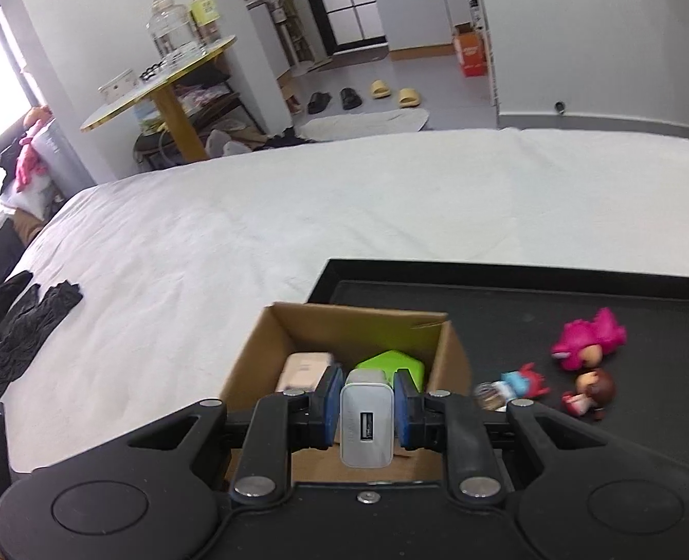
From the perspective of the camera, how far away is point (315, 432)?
91mm

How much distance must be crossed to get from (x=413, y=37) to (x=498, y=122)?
1289mm

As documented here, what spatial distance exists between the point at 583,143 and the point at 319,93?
1.920 m

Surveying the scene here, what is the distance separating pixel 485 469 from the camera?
59mm

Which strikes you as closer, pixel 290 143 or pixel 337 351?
pixel 337 351

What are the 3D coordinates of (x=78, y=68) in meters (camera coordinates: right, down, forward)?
(-1.184, -0.926, 1.190)

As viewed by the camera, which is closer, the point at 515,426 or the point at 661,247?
the point at 515,426

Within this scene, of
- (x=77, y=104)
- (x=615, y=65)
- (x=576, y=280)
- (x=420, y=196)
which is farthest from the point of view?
(x=77, y=104)

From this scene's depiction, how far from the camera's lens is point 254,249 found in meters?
0.562

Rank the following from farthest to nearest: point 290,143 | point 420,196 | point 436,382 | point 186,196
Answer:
point 290,143, point 186,196, point 420,196, point 436,382

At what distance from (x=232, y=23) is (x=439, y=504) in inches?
77.30

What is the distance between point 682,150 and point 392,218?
493 millimetres

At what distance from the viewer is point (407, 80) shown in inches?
81.17

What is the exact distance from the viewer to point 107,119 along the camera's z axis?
2.607ft

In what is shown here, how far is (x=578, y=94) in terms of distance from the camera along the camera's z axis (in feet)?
3.969

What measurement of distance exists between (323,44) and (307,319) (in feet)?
10.949

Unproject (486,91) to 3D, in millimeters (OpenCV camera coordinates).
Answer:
(718, -981, 1720)

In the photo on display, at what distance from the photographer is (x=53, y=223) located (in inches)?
44.17

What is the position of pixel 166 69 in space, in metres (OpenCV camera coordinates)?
(-0.479, -0.555, 0.829)

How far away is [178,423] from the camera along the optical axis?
3.16 inches

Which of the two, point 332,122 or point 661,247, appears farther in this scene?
point 332,122

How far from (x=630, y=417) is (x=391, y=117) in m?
1.745

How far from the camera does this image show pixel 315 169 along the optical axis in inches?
26.01
